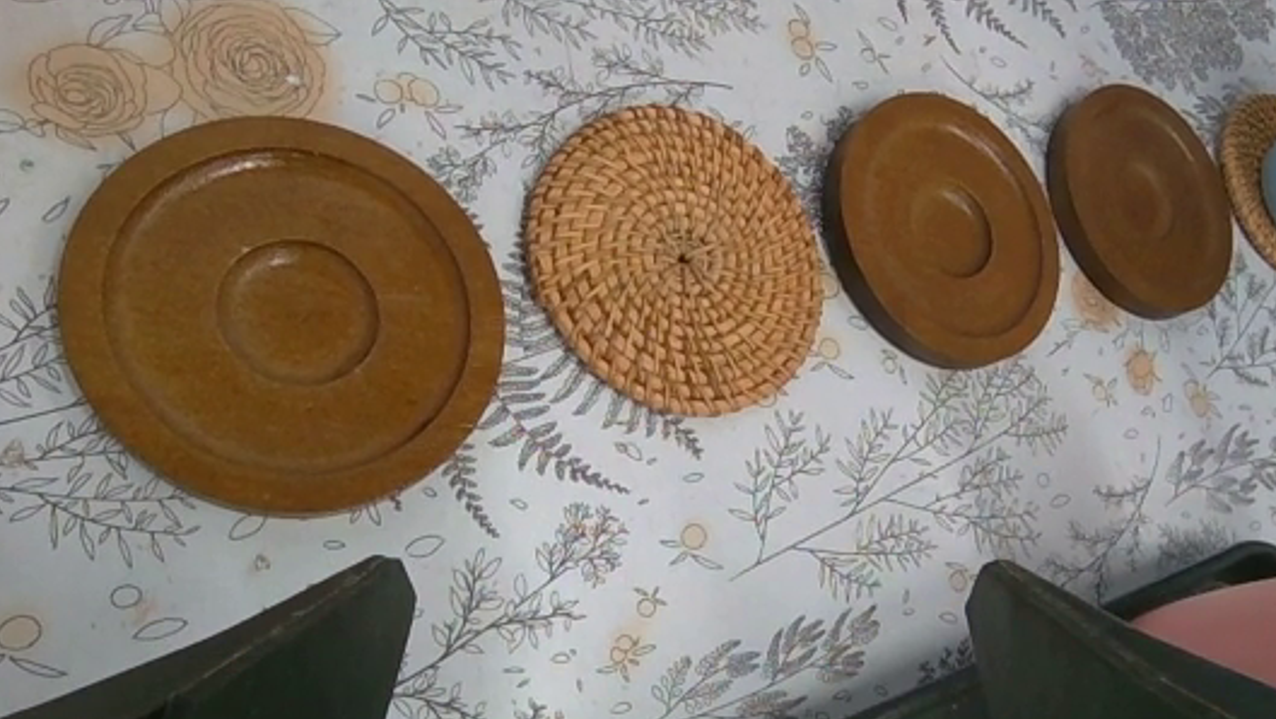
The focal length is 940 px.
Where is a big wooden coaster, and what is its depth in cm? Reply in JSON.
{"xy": [283, 324], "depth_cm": 24.9}
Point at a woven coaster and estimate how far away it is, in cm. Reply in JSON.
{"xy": [669, 235], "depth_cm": 30.9}
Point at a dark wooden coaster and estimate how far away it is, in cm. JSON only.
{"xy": [941, 242], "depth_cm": 36.2}
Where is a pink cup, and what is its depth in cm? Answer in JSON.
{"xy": [1274, 621], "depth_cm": 27.6}
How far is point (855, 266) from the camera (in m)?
0.335
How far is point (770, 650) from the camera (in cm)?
30.2
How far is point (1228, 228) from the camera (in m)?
0.442
